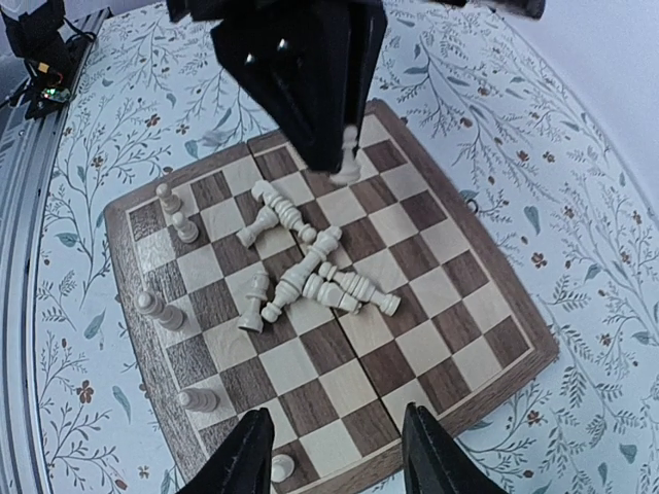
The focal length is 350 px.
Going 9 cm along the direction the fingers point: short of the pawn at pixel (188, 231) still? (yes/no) Yes
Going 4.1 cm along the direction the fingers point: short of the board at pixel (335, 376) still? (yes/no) Yes
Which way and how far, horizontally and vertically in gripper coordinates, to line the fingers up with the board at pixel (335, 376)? Right: 0.2 cm, then down: 8.2 cm
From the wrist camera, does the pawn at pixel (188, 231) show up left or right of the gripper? Left
